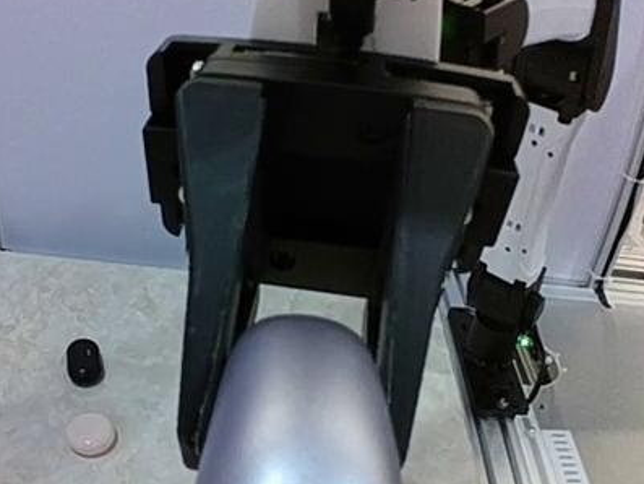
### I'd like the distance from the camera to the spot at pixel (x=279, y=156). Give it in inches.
5.4 inches

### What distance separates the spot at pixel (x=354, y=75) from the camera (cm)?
12.7 centimetres

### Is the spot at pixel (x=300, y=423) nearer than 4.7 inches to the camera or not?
yes

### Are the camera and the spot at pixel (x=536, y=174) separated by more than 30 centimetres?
yes

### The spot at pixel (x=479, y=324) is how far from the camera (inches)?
24.6 inches

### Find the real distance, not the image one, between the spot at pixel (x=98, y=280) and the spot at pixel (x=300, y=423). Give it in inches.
29.2 inches

